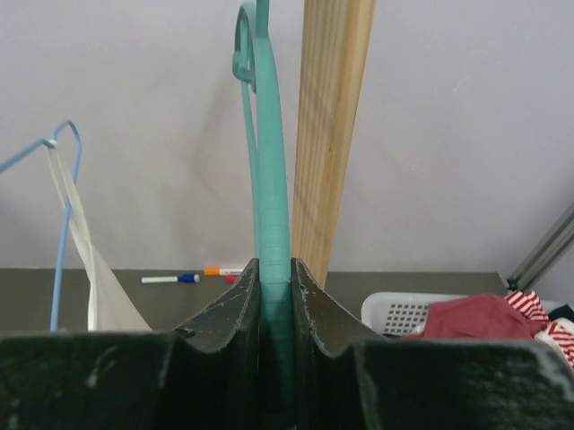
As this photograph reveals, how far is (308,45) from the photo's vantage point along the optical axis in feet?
0.713

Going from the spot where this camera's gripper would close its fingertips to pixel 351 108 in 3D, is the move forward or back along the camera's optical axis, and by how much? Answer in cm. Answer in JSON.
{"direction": "forward", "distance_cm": 6.8}

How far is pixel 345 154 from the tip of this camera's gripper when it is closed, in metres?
0.122

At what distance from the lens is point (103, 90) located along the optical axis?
0.424 meters

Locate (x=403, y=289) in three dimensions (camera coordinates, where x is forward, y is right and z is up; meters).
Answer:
(0.673, 0.223, -0.138)

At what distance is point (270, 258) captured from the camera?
0.118 m

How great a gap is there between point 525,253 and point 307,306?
0.735 meters

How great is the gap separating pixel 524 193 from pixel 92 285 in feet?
2.013

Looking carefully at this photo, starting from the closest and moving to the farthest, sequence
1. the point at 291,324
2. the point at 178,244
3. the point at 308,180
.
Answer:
the point at 291,324 < the point at 308,180 < the point at 178,244

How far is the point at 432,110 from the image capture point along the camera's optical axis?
45.1 centimetres

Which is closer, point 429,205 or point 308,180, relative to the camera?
point 308,180

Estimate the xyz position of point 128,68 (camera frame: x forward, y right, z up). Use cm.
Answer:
(40.5, -18.4, 17.4)

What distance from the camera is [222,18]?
14.53 inches

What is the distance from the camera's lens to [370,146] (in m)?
0.489

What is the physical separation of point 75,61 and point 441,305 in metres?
0.584

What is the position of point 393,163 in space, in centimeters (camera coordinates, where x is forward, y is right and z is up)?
(51.2, 15.5, 8.0)

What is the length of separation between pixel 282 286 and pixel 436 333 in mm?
497

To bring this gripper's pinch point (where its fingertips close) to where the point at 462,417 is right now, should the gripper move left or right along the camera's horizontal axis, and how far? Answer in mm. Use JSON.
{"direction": "right", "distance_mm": 19}

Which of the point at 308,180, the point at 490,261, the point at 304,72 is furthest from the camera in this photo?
the point at 490,261

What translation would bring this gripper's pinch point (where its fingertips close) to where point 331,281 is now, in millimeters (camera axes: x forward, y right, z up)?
(532, 90, -103)

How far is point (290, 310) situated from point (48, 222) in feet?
2.059

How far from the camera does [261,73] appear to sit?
0.157 meters

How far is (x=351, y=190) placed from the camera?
548 mm

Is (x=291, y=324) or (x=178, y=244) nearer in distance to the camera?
(x=291, y=324)

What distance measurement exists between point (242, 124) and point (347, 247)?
309mm

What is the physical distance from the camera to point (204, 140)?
47.8 cm

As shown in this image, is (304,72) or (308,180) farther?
(308,180)
